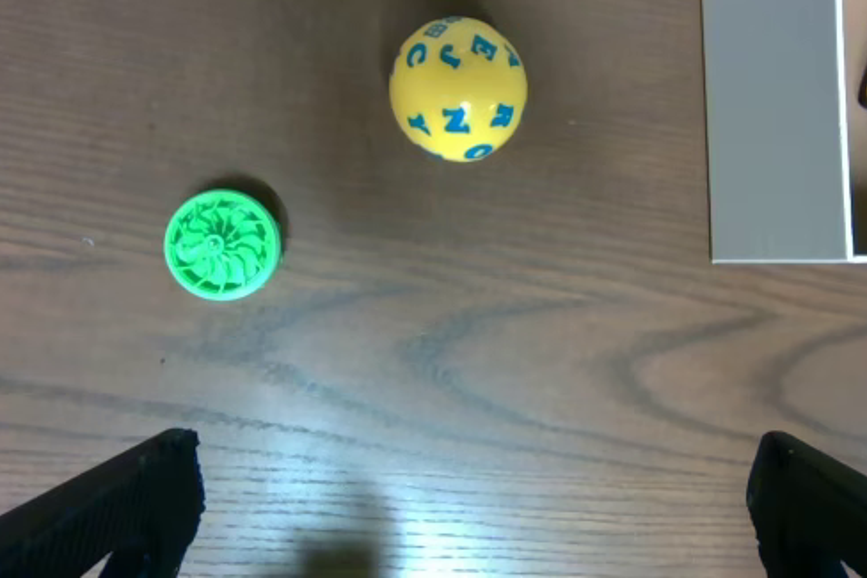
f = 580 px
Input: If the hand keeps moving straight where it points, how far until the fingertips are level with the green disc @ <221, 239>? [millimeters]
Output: 172 millimeters forward.
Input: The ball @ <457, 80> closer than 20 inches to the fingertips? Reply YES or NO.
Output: YES.
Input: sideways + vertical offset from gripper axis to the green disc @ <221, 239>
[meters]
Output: It's 0.114 meters to the left and 0.037 meters down in the gripper's frame.
